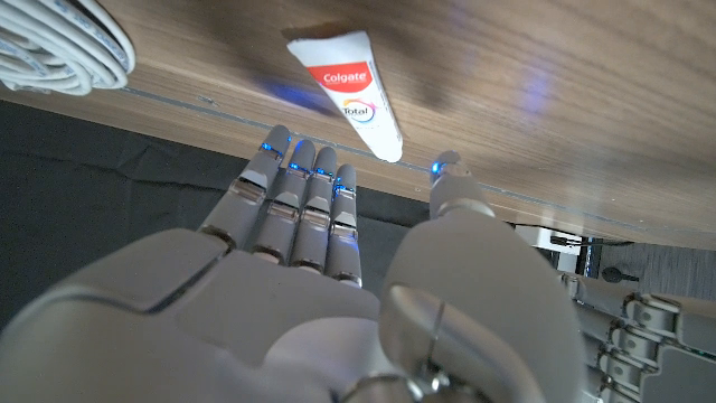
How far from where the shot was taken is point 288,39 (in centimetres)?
11.7

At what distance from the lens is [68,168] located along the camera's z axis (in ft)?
1.664

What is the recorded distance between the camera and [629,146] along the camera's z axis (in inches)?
5.91

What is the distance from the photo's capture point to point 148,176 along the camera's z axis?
1.764 ft

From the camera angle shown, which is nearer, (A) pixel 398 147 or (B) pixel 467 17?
(B) pixel 467 17

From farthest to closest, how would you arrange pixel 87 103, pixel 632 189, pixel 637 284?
1. pixel 637 284
2. pixel 87 103
3. pixel 632 189

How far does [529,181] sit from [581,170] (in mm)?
59

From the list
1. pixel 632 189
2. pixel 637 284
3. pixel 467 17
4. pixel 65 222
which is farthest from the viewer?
pixel 637 284

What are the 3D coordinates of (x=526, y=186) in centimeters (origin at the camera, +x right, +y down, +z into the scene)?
(19.6, -2.2, 28.1)

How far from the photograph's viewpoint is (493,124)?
0.157m

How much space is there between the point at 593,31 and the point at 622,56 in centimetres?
1.9

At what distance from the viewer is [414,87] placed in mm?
135

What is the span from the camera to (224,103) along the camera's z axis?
0.714 ft

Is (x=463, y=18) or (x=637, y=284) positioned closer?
(x=463, y=18)

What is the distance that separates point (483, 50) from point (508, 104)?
0.150 feet

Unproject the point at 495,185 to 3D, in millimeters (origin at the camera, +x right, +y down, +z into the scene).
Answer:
(174, -25, 304)

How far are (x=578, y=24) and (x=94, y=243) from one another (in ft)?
2.590

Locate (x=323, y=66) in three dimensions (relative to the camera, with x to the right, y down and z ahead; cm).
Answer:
(-1.4, -6.1, 11.6)

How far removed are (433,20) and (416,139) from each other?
0.121 meters

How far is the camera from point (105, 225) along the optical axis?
53.6 centimetres

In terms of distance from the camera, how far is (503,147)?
18.9cm

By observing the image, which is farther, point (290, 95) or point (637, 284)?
point (637, 284)

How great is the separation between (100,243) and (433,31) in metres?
0.742
